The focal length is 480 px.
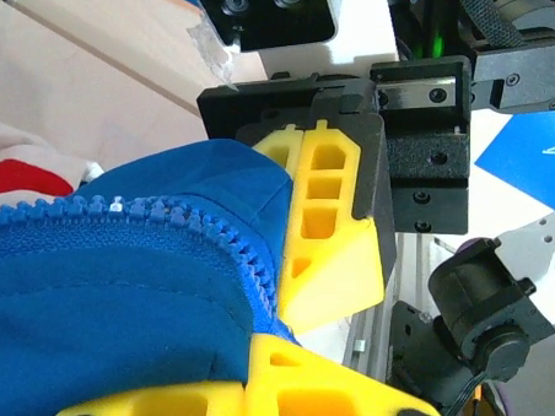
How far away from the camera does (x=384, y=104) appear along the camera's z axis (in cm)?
18.3

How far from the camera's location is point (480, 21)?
0.725 feet

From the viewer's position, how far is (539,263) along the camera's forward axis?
15.05 inches

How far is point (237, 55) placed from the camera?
177 mm

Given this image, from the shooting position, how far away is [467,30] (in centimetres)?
23.2

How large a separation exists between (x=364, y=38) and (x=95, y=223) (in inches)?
5.32

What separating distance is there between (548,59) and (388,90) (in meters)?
0.100

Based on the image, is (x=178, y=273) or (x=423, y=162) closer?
(x=178, y=273)

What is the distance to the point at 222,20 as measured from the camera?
0.155 metres

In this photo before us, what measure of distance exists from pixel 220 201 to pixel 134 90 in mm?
607

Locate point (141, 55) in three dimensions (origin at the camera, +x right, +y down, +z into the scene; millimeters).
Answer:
(-212, -238, 729)

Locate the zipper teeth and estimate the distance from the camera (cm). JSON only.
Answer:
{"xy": [152, 210], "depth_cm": 8.2}

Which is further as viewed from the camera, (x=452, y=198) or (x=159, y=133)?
(x=159, y=133)

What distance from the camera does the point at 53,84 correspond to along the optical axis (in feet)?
1.917

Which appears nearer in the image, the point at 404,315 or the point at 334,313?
the point at 334,313

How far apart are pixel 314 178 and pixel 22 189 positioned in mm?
289

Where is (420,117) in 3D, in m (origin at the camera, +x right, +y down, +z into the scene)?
(0.053, -0.034, 0.184)

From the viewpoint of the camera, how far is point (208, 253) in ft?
0.274
